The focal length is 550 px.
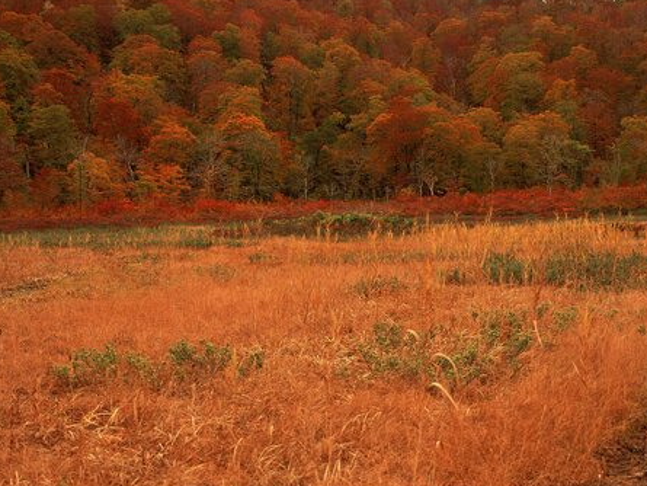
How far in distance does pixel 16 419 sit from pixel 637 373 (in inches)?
201

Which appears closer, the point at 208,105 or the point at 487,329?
the point at 487,329

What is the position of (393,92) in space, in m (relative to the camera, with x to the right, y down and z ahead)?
(9.32, -20.02, 72.44)

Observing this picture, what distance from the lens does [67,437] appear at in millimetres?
4051

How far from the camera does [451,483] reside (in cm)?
323

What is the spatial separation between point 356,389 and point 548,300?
17.0 feet

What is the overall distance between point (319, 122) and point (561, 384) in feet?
231

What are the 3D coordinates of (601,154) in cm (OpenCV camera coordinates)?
(3308, -1047, 6337)

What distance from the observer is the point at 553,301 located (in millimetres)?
8657

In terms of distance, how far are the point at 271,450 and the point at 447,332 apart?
11.7ft

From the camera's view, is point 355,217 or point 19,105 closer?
point 355,217

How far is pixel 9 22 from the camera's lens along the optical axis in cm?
6984

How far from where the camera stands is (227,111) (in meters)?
59.3

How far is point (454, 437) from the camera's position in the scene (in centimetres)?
360

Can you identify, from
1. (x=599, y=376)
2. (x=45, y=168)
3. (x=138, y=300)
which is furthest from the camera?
(x=45, y=168)

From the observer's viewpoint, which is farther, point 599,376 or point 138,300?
point 138,300

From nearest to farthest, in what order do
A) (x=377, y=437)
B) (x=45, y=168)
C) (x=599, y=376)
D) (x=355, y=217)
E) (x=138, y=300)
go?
(x=377, y=437) → (x=599, y=376) → (x=138, y=300) → (x=355, y=217) → (x=45, y=168)

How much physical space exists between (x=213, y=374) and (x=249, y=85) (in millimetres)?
69164

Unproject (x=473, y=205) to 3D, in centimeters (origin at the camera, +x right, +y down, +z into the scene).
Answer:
(1201, -297, 4338)

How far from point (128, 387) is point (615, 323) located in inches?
219

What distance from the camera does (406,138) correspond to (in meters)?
57.9

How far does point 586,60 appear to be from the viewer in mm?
75165

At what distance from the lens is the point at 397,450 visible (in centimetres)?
367
